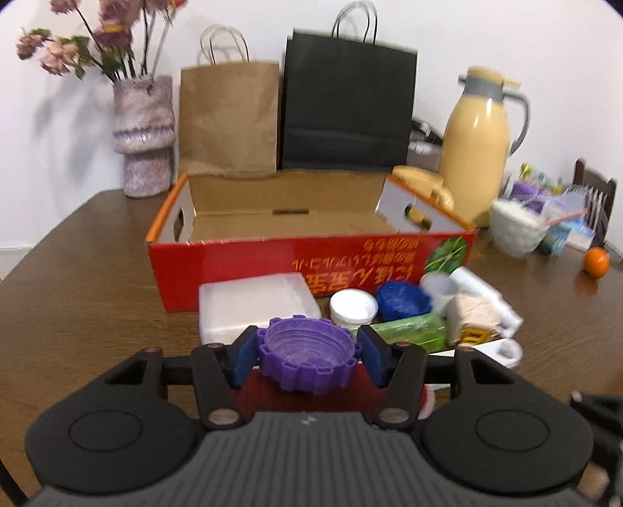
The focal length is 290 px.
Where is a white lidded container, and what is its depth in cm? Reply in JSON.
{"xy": [249, 300], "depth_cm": 20.6}
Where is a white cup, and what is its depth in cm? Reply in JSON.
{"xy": [352, 305], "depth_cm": 24.6}
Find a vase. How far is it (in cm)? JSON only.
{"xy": [144, 132], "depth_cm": 42.8}
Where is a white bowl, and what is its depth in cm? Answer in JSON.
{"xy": [513, 230], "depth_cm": 38.0}
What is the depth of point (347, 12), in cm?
46.3
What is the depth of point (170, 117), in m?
0.46
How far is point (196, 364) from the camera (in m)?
0.09
